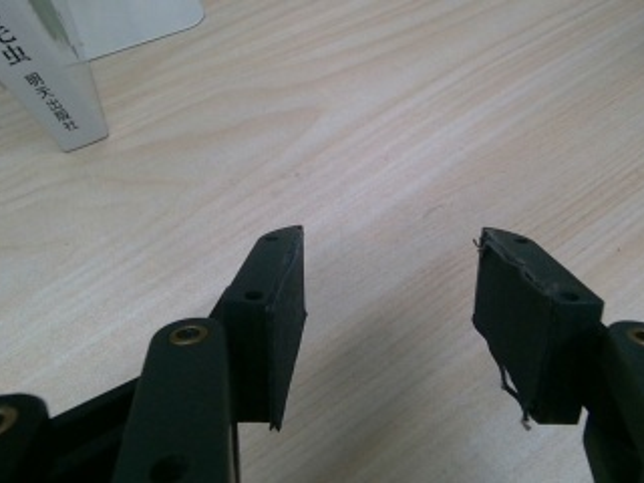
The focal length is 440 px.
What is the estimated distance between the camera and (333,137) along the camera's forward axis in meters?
0.162

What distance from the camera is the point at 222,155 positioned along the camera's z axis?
0.159 meters

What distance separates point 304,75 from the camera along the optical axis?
0.580 feet

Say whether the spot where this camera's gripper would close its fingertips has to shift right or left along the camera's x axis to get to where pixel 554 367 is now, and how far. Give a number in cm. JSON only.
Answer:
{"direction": "right", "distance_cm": 2.0}

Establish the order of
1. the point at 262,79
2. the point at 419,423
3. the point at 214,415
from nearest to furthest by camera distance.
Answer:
the point at 214,415
the point at 419,423
the point at 262,79

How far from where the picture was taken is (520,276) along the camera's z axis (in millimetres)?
79

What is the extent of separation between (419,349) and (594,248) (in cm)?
7.0

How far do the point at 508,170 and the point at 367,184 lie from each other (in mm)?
52

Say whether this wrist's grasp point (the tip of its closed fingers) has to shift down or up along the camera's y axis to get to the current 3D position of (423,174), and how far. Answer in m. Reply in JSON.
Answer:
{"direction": "up", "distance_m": 0.032}

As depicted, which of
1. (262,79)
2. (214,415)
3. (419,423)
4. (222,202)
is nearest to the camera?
(214,415)

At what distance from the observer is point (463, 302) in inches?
5.19

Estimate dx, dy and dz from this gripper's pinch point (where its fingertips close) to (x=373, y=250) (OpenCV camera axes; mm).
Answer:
(-2, -5, 28)

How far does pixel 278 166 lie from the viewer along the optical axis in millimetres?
157

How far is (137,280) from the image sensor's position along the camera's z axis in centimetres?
13.9

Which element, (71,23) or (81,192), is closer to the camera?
(81,192)

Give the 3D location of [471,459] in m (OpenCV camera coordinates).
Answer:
(0.040, 0.058, 0.112)

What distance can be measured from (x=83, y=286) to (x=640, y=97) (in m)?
0.218

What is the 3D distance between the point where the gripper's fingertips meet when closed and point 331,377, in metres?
0.036

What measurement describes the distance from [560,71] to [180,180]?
159 millimetres

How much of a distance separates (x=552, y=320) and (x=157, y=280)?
0.112 metres

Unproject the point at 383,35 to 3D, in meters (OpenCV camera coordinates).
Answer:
(0.027, -0.089, 0.187)

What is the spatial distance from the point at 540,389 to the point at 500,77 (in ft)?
0.470

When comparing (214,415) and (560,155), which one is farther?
(560,155)

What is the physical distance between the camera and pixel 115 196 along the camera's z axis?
6.01 inches

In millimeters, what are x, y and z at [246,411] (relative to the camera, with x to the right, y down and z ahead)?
(-13, 30, 77)

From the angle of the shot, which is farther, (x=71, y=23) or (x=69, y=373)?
(x=71, y=23)

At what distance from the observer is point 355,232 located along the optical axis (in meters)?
0.144
